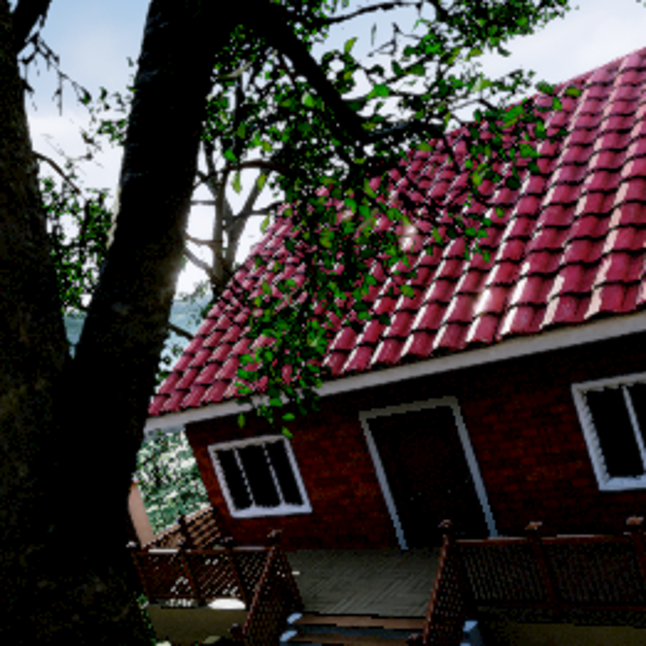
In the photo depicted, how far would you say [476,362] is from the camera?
9792mm

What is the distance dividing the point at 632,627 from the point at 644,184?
540 centimetres

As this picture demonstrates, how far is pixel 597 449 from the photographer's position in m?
9.72

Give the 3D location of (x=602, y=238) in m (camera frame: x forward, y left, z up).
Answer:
(9.80, -3.46, 1.00)

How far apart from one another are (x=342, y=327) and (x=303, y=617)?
423cm

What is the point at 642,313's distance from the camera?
8420 millimetres

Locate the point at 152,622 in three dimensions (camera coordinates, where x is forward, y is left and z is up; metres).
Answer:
(13.14, 2.88, -5.11)

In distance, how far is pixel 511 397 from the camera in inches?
406

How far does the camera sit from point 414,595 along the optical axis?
33.3 ft

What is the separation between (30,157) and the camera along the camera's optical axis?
8.65 feet

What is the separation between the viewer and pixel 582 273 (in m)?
9.44

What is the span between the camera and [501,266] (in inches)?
415

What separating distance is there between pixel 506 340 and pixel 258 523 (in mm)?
6516

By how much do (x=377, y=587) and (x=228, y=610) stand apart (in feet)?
8.19

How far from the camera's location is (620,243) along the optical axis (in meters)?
9.30

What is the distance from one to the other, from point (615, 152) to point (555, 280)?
8.65ft

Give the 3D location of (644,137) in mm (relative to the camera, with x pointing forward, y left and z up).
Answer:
(10778, -4340, 2451)
